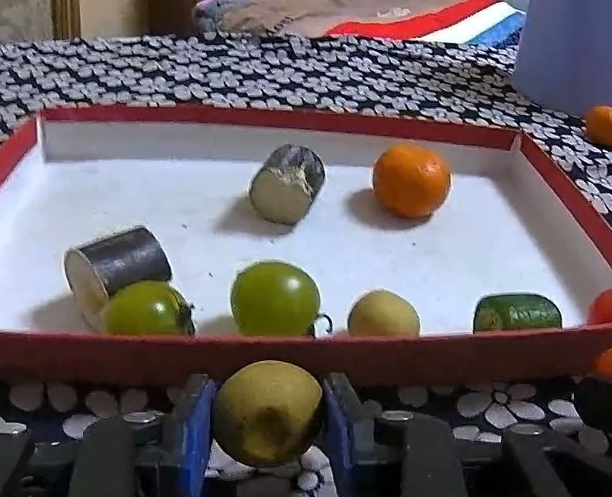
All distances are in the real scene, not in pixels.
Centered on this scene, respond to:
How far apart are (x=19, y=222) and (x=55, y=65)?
1.043ft

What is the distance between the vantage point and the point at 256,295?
0.226 metres

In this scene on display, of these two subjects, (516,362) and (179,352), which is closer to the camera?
(179,352)

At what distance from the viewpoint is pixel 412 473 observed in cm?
8.4

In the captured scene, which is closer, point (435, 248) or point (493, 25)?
point (435, 248)

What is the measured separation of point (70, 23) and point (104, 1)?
12.9 centimetres

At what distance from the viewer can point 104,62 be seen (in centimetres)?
55.5

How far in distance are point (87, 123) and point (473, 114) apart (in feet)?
1.100

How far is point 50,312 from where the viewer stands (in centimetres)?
23.9

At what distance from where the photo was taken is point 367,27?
120.1 centimetres

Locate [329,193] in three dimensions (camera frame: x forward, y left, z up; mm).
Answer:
(345, -14, 32)

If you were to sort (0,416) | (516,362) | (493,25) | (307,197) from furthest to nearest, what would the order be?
(493,25)
(307,197)
(516,362)
(0,416)

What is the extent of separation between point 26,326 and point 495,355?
19.1 cm

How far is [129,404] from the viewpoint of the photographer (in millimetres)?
206

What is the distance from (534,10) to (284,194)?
0.440m

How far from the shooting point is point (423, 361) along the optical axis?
215 mm

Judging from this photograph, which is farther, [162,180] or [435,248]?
[162,180]

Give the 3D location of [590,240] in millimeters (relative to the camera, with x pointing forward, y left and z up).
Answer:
(301, -157, 4)

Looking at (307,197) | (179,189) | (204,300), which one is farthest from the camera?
(179,189)

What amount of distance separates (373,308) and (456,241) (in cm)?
10.7

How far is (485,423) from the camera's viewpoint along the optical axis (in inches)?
8.51

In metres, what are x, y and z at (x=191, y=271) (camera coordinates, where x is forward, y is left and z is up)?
(0.274, 0.054, -0.011)

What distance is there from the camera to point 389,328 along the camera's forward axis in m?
0.228
